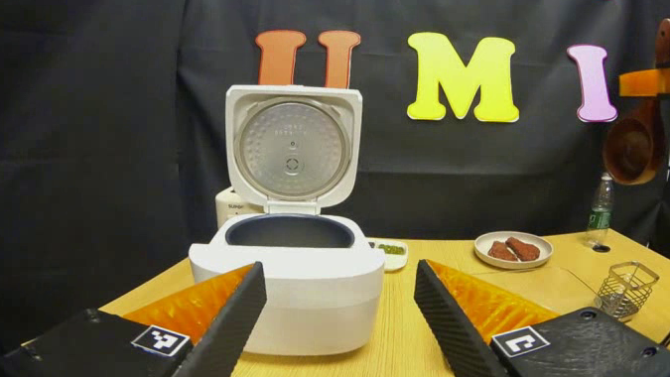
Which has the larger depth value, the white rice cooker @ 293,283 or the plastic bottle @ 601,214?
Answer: the plastic bottle
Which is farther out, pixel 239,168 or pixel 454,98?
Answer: pixel 454,98
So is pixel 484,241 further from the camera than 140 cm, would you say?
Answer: no
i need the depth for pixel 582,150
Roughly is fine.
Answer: approx. 77 cm
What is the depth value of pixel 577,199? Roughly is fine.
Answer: approx. 82 cm
